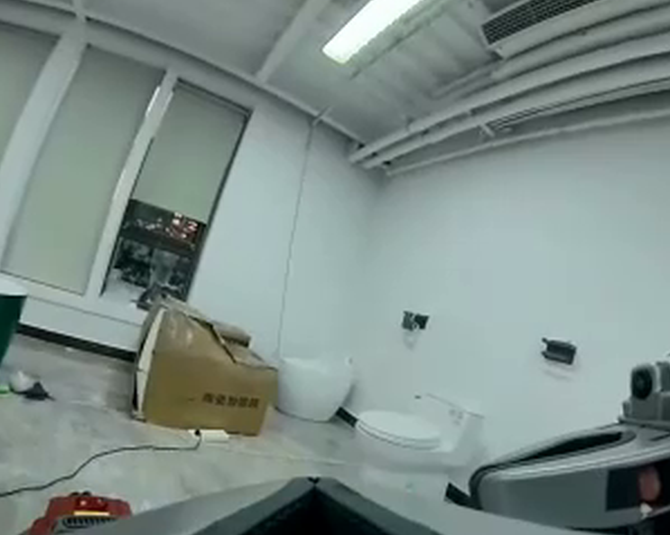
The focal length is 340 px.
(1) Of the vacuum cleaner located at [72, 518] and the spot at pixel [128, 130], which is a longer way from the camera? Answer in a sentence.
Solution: Of the vacuum cleaner located at [72, 518] and the spot at pixel [128, 130], the one sitting further away is the spot at pixel [128, 130].
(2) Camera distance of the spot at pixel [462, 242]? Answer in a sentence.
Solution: The scene depth at the spot at pixel [462, 242] is 2.53 meters.
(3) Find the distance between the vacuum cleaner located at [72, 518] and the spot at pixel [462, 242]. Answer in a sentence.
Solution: Measured point to point, the vacuum cleaner located at [72, 518] and the spot at pixel [462, 242] are 2.64 meters apart.
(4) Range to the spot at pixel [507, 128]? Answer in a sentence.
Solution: In camera coordinates, the spot at pixel [507, 128] has a depth of 2.40 meters.
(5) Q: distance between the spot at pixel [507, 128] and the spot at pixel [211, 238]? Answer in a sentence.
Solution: The spot at pixel [507, 128] and the spot at pixel [211, 238] are 2.58 meters apart.
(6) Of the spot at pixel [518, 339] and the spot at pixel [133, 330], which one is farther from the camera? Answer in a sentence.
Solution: Given the spot at pixel [133, 330] and the spot at pixel [518, 339], the farther one from the lens is the spot at pixel [133, 330].
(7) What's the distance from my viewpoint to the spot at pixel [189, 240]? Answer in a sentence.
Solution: Looking through the camera, the spot at pixel [189, 240] is about 2.95 meters away.
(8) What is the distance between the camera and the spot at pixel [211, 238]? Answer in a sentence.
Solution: The camera sees the spot at pixel [211, 238] at a depth of 2.93 meters.
